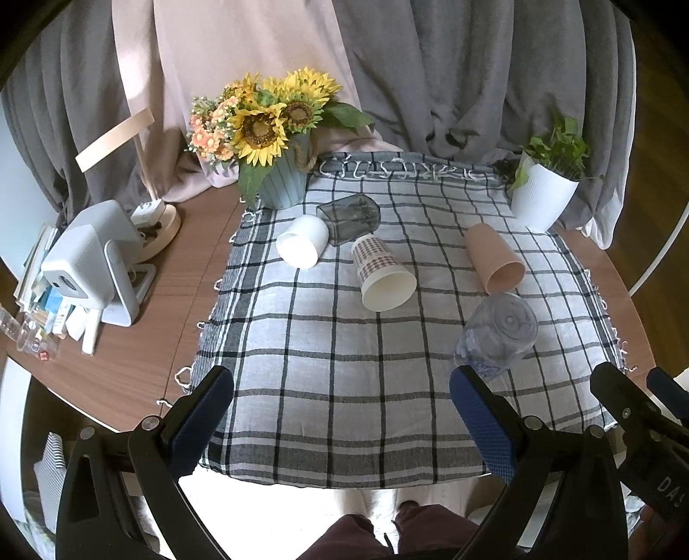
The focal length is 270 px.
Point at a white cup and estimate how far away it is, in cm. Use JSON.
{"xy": [301, 246], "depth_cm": 37.8}
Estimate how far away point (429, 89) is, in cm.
40.3
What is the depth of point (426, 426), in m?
0.264
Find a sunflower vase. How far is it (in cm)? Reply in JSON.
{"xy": [275, 142], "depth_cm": 32.7}
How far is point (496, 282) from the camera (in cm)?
36.7
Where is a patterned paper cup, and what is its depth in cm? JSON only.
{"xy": [380, 276], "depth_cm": 31.2}
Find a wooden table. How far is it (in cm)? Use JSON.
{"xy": [181, 267], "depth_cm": 43.6}
